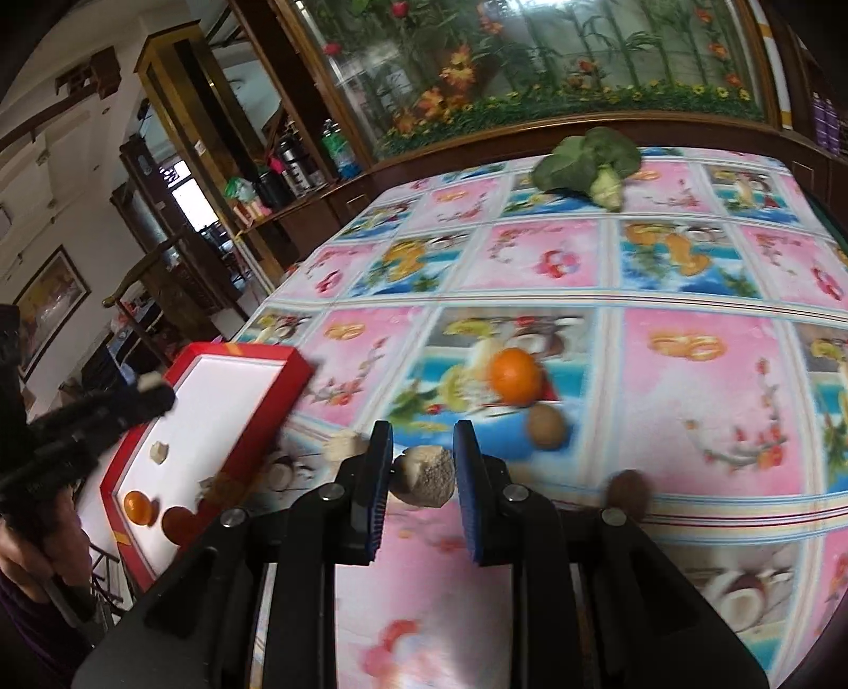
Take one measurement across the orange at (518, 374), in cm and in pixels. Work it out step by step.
True size ≈ 2.6 cm
Endpoints: (496, 392), (535, 362)
Apparent size = √((535 − 496)² + (392 − 362)²) = 49 px
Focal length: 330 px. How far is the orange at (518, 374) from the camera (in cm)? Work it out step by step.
Distance from the camera = focal length × true size ÷ apparent size = 330 × 2.6 ÷ 49 = 17.5 cm
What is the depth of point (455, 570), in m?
0.13
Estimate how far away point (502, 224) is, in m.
0.35
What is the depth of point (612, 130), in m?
0.25
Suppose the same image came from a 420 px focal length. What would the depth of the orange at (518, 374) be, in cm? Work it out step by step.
Distance from the camera = focal length × true size ÷ apparent size = 420 × 2.6 ÷ 49 = 22.3 cm
